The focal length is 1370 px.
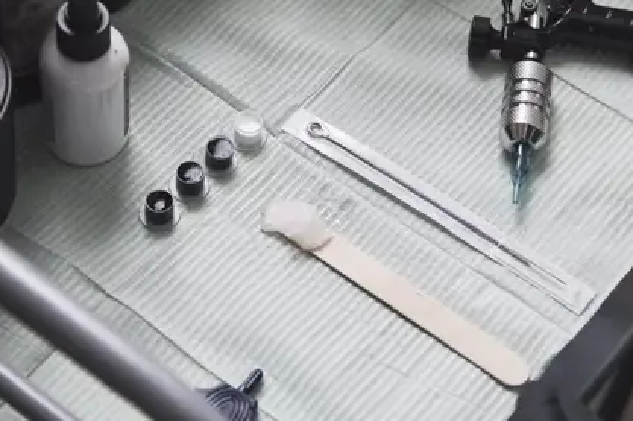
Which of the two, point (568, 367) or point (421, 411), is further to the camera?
point (568, 367)

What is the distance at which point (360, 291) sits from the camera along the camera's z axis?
31.2 inches

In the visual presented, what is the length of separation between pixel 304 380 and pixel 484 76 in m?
0.25

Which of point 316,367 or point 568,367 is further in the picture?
point 568,367

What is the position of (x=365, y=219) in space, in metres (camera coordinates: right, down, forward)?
(0.03, 0.01, 0.82)

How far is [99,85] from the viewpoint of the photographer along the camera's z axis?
30.4 inches

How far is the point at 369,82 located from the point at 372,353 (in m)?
0.19

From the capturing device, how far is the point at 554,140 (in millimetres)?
861

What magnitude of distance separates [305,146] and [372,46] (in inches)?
3.7

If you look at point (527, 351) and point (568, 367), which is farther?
point (568, 367)

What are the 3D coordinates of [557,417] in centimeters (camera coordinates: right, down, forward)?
(15, 12, 82)

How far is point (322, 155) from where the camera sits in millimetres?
841

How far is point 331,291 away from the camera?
2.59ft

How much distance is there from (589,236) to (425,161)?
0.11 metres

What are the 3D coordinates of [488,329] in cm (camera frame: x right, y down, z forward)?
(10, 7, 78)

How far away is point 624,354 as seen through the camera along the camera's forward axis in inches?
39.6

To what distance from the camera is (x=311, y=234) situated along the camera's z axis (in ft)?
2.63

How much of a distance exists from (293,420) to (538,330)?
154mm

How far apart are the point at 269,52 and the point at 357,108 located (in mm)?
70

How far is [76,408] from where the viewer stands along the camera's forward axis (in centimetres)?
73

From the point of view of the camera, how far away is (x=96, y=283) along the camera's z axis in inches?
30.6
